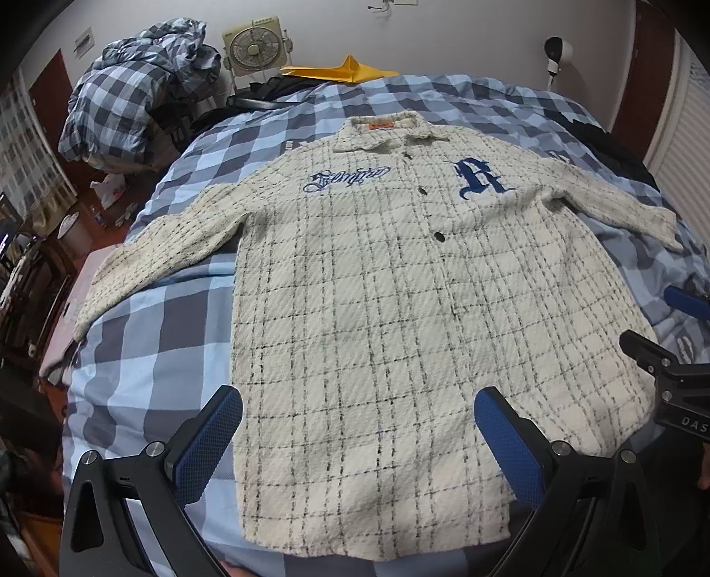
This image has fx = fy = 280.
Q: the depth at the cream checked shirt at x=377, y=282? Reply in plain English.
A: From the lens, the cream checked shirt at x=377, y=282 is about 29.0 centimeters away.
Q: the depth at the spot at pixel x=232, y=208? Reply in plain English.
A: From the lens, the spot at pixel x=232, y=208 is about 37.8 centimeters away.
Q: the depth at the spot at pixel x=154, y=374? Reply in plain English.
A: From the lens, the spot at pixel x=154, y=374 is about 25.5 centimeters away.
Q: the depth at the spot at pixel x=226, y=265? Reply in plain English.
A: From the lens, the spot at pixel x=226, y=265 is about 32.7 centimeters away.
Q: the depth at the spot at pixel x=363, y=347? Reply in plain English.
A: From the lens, the spot at pixel x=363, y=347 is about 25.6 centimeters away.
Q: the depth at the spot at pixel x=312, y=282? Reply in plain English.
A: From the lens, the spot at pixel x=312, y=282 is about 30.1 centimeters away.
